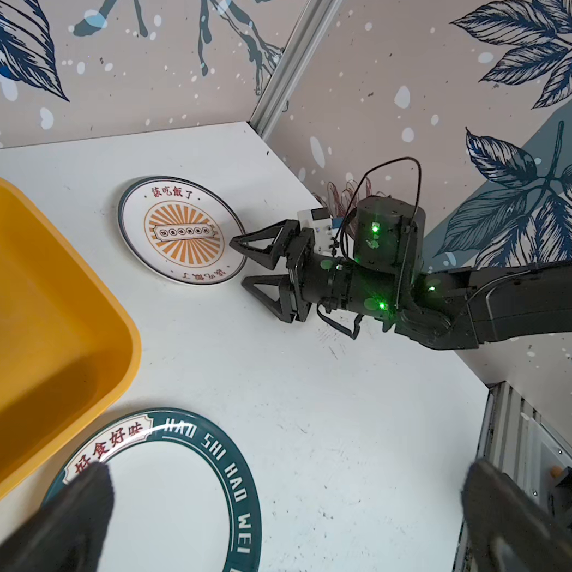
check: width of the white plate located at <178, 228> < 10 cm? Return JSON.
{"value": false}
